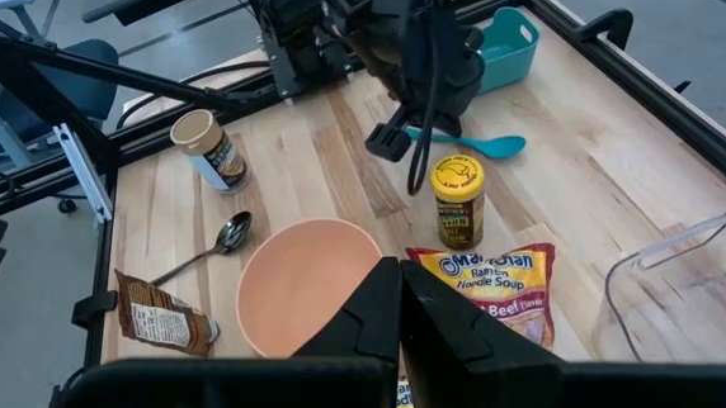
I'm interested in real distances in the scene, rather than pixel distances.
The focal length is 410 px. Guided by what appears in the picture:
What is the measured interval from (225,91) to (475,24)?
43.2cm

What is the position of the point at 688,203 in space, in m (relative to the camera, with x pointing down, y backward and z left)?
(-0.001, -0.427, -0.339)

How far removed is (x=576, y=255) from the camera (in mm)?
423

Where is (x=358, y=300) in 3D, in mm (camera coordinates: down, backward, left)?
(18, -77, 1)

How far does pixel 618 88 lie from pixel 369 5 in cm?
36.8

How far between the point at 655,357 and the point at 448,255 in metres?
0.20

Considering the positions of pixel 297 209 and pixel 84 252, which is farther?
pixel 84 252

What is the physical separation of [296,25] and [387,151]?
10.41 inches

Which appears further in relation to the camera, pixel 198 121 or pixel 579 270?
pixel 198 121

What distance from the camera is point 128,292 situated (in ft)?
1.28

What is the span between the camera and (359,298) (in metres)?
0.08

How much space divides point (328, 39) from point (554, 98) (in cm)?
35.5

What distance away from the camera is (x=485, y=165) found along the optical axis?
0.51 meters

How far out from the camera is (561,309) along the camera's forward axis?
1.301 feet

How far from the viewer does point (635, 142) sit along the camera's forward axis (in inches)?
18.99

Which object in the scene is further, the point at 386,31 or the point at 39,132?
the point at 39,132

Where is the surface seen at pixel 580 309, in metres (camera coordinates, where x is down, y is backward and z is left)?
(0.102, -0.393, -0.208)

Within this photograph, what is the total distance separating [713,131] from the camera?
0.45 metres

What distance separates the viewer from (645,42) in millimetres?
1754

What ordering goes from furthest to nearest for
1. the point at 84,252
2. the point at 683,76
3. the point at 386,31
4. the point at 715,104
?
1. the point at 84,252
2. the point at 683,76
3. the point at 715,104
4. the point at 386,31

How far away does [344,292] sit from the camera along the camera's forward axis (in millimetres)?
442

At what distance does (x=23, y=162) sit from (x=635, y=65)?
1654mm

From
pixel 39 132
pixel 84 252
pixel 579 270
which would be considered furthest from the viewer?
pixel 84 252
